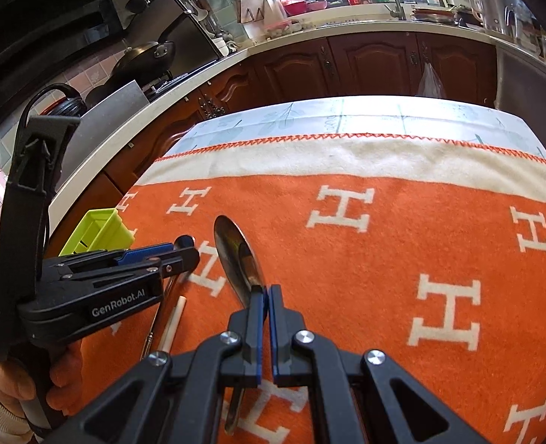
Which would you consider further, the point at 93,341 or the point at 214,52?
the point at 214,52

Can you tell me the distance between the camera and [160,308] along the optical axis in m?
0.16

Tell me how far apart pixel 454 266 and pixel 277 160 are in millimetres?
198

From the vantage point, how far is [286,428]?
3.35 inches

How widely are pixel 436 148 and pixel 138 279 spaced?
267 millimetres

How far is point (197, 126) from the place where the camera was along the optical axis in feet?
1.54

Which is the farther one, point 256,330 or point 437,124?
point 437,124

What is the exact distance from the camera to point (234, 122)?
15.60 inches

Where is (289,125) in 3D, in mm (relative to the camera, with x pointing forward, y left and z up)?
(303, -24, 135)

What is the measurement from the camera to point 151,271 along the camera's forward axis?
0.11 meters

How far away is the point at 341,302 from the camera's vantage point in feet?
0.41

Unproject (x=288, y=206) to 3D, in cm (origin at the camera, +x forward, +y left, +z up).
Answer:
(19.3, -1.3, 1.3)

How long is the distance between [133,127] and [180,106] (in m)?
0.19

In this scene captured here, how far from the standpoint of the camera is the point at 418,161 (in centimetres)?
17.7

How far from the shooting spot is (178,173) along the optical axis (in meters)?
0.32

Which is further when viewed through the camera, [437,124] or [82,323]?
[437,124]

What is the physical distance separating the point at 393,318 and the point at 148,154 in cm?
58.8

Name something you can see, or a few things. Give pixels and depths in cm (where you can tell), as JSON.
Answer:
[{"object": "green basket", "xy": [98, 232]}, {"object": "large steel ladle-like spoon", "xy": [239, 258], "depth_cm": 12.8}]
